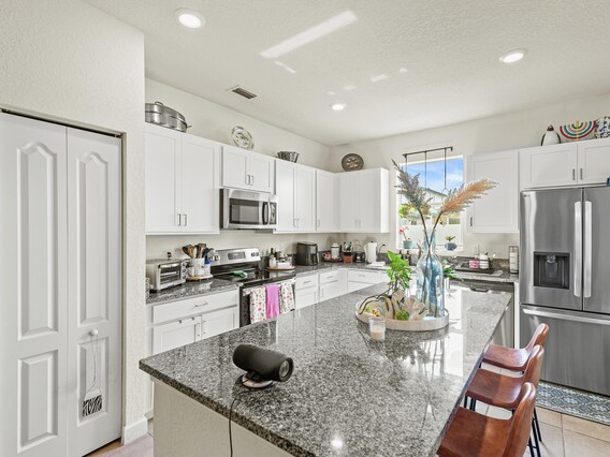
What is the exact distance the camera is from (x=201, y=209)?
3.12 metres

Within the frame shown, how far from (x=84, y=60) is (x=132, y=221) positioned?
1.02 m

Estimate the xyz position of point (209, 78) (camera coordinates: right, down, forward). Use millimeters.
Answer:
(-872, -1379, 3008)

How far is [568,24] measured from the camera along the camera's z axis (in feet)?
6.91

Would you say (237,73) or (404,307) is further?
(237,73)

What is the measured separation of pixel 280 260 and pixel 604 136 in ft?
12.1

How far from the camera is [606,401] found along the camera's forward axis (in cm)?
259

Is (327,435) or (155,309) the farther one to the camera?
(155,309)

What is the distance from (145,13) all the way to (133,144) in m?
0.83

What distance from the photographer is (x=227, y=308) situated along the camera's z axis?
2.91 m

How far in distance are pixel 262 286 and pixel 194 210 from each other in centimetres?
98

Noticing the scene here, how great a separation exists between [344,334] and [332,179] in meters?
3.63

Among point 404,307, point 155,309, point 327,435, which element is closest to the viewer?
point 327,435

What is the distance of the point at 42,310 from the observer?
1895 mm

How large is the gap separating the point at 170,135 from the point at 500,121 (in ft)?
12.2

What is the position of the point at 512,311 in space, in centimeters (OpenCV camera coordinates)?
(209, 84, 320)

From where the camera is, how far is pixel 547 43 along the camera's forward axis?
91.4 inches

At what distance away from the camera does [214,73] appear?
2902 mm

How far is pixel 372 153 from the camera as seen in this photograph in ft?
16.4

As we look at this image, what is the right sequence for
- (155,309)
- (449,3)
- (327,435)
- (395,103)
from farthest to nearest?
(395,103) → (155,309) → (449,3) → (327,435)

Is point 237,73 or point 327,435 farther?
point 237,73

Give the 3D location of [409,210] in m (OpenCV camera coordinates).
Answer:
(1.44, -0.24, 4.41)

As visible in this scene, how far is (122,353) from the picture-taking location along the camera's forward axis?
2.20m
